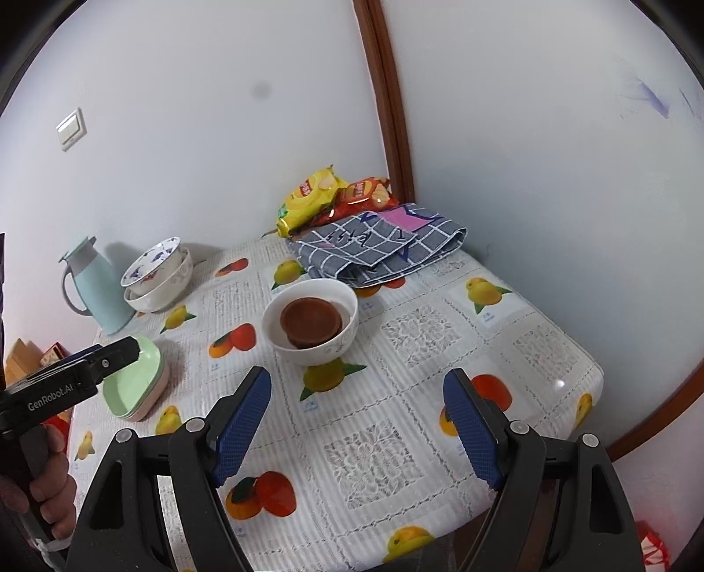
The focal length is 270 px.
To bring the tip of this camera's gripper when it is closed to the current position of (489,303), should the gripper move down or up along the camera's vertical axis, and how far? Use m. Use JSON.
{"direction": "up", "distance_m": 0.032}

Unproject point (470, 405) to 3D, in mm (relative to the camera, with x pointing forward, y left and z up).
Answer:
(83, -39, -36)

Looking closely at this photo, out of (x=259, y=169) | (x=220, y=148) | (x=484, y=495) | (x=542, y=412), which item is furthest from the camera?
(x=259, y=169)

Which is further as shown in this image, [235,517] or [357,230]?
[357,230]

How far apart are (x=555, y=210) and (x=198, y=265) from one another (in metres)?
0.784

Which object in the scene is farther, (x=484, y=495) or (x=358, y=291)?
(x=358, y=291)

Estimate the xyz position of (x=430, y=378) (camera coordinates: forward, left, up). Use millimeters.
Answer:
(289, -82, -88)

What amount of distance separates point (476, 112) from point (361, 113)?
33.5 cm

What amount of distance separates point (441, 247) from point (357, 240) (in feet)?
0.486

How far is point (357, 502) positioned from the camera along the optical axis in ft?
0.659

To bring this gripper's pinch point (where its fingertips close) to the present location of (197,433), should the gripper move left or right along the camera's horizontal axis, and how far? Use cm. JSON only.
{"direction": "left", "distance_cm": 5.0}

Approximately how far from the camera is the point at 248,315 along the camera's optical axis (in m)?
0.427

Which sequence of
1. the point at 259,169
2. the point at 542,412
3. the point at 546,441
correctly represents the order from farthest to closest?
the point at 259,169 → the point at 542,412 → the point at 546,441

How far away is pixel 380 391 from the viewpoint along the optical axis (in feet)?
0.948

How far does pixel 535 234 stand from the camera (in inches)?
15.82

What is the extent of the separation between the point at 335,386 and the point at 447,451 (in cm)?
14.6

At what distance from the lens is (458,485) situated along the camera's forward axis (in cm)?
19.4

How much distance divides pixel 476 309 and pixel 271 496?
13.08 inches

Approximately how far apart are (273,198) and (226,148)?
18.4 cm

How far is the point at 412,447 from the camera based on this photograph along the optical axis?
235 millimetres

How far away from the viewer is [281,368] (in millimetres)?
338

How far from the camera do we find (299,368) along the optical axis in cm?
33.4

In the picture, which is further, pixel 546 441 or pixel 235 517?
pixel 235 517

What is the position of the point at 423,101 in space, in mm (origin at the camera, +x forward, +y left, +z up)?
(496, -154, 463)

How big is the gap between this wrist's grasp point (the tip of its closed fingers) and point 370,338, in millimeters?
221

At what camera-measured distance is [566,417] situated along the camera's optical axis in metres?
0.211

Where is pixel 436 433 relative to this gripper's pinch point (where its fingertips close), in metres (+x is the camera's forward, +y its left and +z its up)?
(0.111, -0.078, -0.096)
